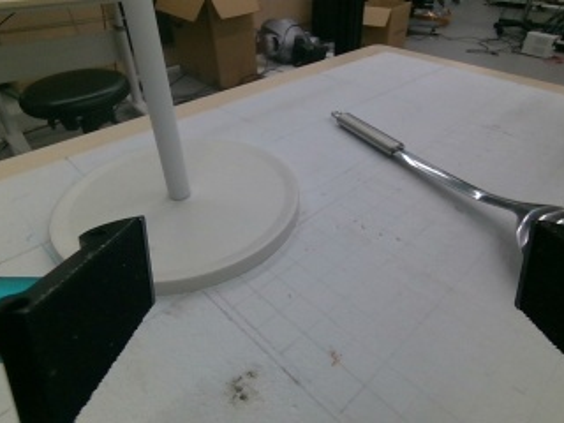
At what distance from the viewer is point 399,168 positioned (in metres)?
0.393

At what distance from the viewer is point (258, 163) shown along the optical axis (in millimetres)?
385

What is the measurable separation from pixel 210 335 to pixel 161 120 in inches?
6.47

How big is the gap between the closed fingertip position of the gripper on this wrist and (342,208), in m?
0.230

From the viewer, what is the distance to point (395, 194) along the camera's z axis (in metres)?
0.356

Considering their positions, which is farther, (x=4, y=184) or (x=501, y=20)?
(x=501, y=20)

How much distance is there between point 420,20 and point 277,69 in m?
1.868

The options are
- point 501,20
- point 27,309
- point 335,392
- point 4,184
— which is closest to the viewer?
point 27,309

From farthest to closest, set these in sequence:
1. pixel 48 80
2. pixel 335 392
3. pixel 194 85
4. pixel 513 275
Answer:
1. pixel 194 85
2. pixel 48 80
3. pixel 513 275
4. pixel 335 392

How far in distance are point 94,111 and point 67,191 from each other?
2.895ft

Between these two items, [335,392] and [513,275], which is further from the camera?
[513,275]

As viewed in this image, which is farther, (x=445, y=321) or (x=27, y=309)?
(x=445, y=321)

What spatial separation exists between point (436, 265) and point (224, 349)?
0.164 m

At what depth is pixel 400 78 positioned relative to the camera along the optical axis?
612 mm

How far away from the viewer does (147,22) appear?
25.5 centimetres

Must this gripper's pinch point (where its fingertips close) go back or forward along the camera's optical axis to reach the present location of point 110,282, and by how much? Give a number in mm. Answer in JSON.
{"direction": "back", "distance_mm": 38}

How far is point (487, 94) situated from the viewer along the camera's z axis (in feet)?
1.813

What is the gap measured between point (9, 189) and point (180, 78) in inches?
89.68

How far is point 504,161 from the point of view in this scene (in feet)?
1.314

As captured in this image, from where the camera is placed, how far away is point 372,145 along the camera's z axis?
433 millimetres

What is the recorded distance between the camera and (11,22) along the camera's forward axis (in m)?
1.653

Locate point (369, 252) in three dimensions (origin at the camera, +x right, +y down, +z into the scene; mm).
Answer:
(68, 32, 295)

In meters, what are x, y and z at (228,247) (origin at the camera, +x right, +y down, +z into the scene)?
(-0.040, 0.027, 0.288)

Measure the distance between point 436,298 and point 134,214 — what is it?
24.4 centimetres

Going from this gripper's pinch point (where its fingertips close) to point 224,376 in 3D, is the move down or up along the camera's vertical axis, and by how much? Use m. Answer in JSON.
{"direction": "down", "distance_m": 0.086}

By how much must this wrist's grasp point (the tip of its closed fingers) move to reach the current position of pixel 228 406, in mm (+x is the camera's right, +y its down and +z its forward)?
(-42, 97, 92)

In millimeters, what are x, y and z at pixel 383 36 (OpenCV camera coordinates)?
(669, -1156, 2486)
